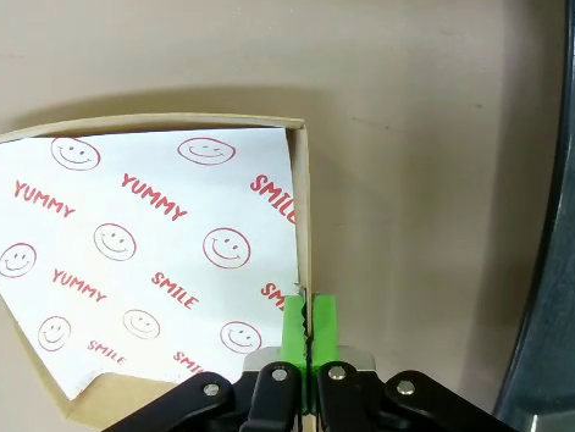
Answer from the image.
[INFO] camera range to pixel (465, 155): 13.0 cm
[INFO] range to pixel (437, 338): 16.3 cm
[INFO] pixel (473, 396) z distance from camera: 17.5 cm
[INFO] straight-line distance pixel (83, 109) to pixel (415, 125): 11.1 cm
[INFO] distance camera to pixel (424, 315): 15.9 cm
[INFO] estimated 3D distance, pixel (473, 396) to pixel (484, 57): 14.3 cm
